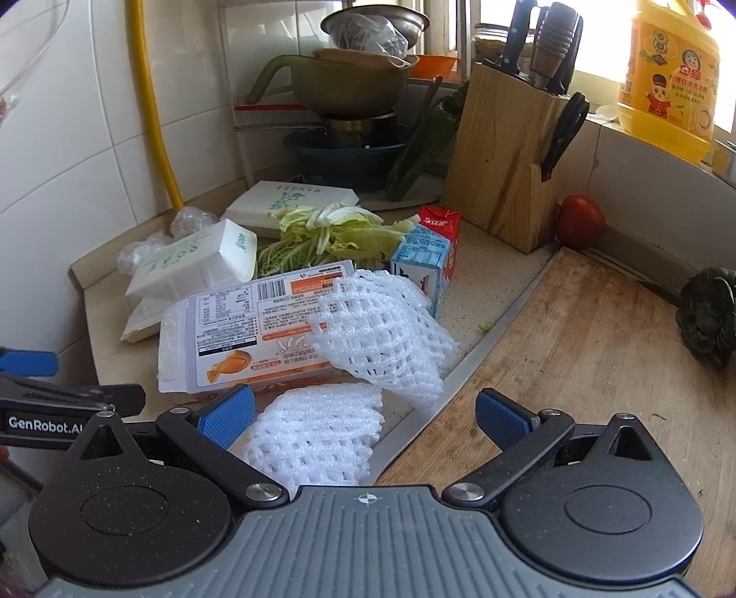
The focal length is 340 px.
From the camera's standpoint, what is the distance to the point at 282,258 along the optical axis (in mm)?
306

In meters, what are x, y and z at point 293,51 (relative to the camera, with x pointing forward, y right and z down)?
(0.434, -0.123, -0.427)

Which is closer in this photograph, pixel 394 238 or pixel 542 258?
pixel 394 238

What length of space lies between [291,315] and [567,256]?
0.298 metres

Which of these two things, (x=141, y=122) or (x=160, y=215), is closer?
(x=141, y=122)

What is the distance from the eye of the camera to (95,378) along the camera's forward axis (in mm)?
442

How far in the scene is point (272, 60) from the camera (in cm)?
36.7

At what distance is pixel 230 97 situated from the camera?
404mm

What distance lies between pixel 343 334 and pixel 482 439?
0.105m

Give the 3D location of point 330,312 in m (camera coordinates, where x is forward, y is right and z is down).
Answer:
(0.185, -0.021, 0.000)

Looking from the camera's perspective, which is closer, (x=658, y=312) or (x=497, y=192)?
(x=658, y=312)

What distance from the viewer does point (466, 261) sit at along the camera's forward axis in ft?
1.223

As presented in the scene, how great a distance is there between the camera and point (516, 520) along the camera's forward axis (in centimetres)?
4.7

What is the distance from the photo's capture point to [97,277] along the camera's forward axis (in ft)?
1.248

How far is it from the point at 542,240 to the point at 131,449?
17.36 inches

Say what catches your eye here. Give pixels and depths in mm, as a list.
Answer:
- worn chopping board (575, 368): 224 mm
- wooden knife block (506, 170): 349 mm
- tomato (581, 222): 346 mm

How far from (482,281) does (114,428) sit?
13.36 inches

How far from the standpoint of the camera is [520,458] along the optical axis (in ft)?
0.215
